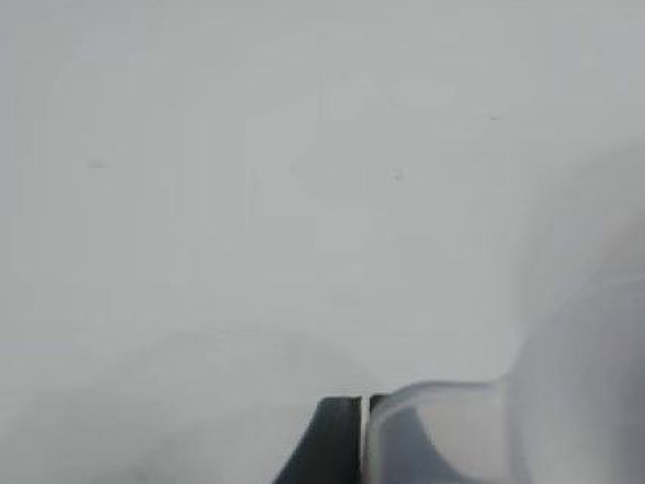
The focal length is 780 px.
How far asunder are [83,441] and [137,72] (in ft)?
0.516

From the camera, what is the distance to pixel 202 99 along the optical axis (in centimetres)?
29.1

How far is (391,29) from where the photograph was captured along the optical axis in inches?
13.14

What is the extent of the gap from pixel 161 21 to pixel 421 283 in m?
0.170

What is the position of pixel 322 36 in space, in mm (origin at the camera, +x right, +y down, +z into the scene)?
(0, -85, 326)

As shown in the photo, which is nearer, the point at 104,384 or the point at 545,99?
the point at 104,384

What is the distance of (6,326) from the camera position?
0.703ft

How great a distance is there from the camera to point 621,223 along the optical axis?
0.253 meters

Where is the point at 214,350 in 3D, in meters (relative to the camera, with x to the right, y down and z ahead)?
(-0.029, 0.029, 0.211)

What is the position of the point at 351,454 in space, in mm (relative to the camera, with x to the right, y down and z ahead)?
(4, 27, 98)

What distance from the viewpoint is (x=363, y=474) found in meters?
0.104

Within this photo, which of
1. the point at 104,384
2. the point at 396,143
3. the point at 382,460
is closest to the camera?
the point at 382,460

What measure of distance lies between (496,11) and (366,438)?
11.32 inches

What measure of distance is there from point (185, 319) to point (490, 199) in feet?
0.357

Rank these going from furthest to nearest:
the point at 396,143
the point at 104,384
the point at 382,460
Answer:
the point at 396,143, the point at 104,384, the point at 382,460

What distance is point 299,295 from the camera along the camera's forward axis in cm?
22.6

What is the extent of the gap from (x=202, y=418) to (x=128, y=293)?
0.048 metres

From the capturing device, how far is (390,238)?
0.243 metres

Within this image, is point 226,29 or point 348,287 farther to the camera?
point 226,29

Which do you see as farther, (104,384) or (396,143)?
(396,143)

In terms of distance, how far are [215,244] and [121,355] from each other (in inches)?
1.85

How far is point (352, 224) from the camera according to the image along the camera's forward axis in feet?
0.811

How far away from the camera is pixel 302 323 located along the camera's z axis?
0.717 ft
